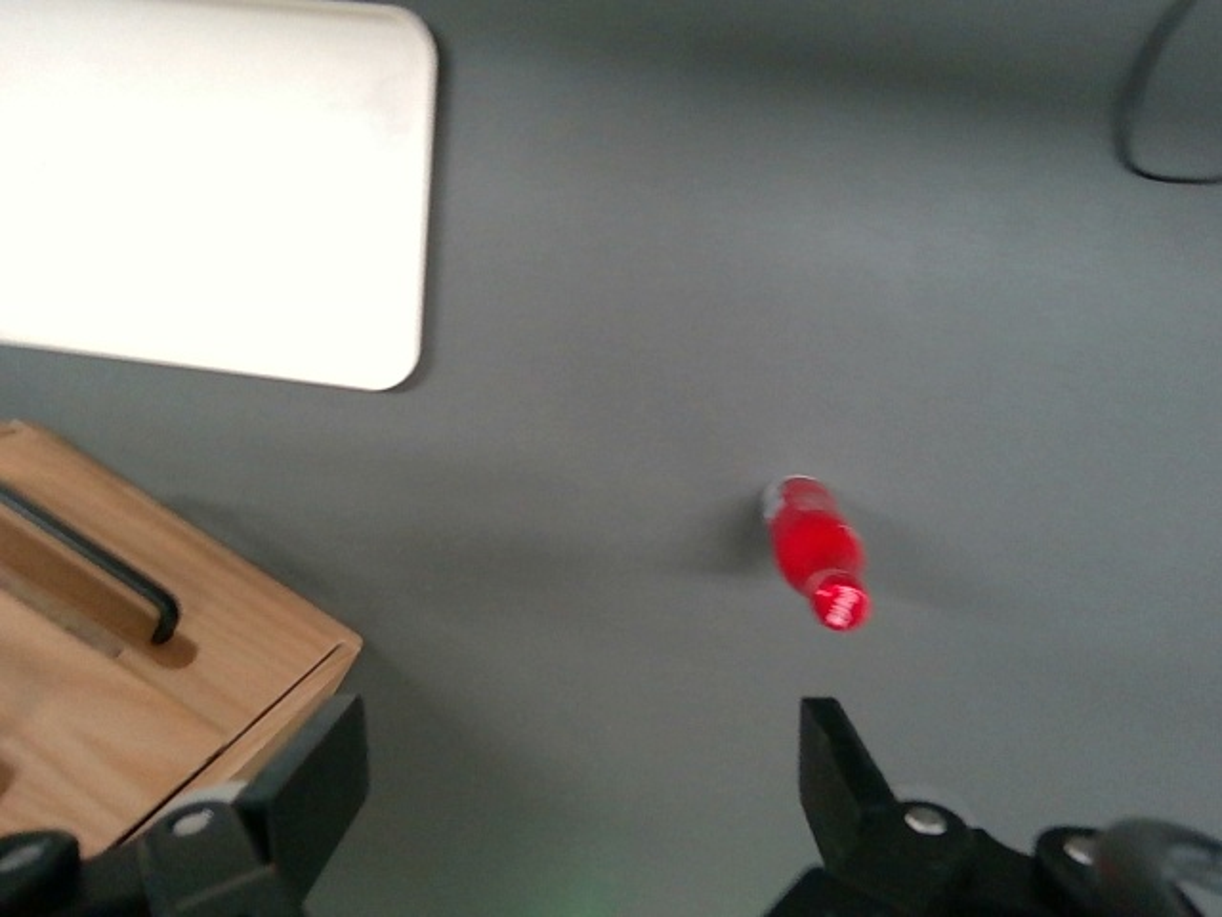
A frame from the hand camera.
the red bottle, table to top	186 mm
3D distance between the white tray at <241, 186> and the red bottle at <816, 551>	492 mm
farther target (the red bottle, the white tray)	the white tray
